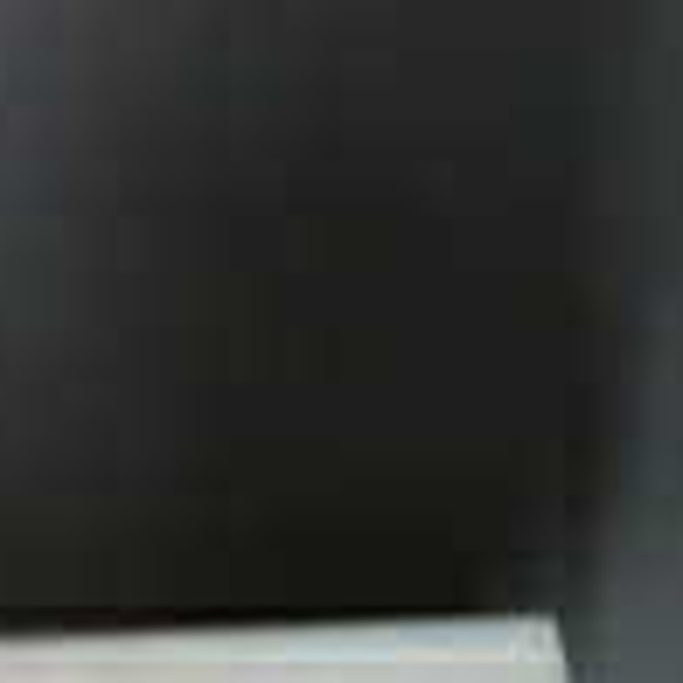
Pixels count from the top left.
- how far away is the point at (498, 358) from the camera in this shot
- 90 millimeters.
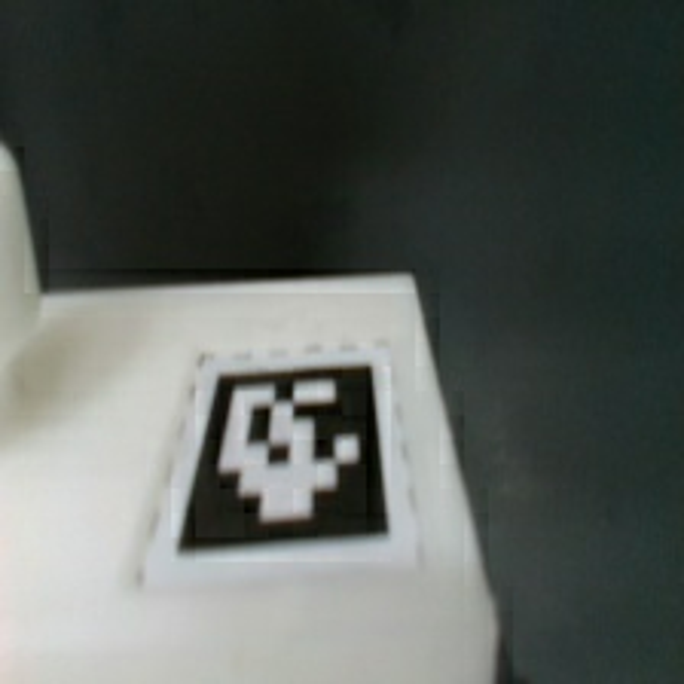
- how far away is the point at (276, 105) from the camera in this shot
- 120 millimeters.
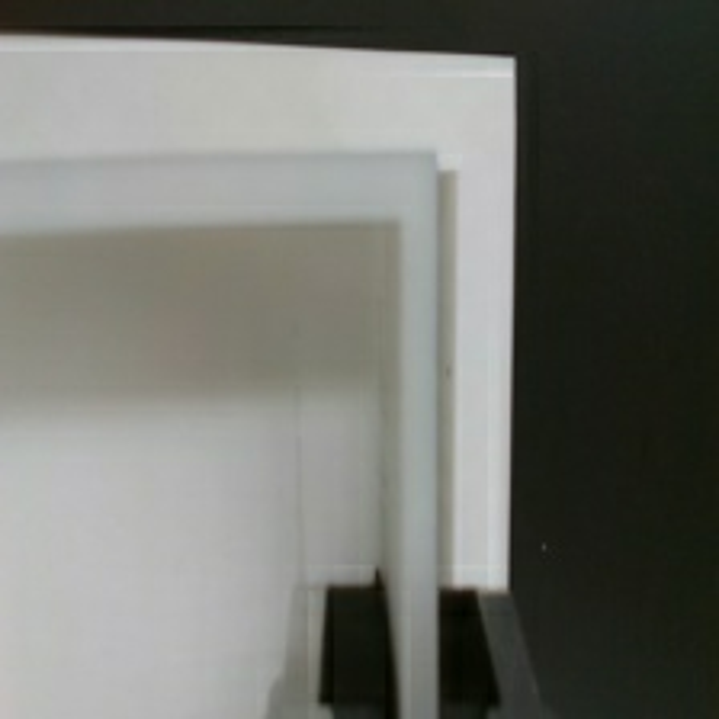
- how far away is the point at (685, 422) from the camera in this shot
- 220 millimeters.
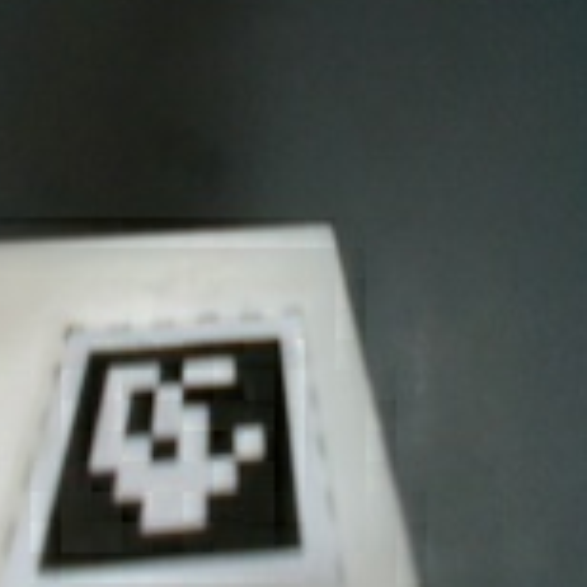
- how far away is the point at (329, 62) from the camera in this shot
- 130 millimeters.
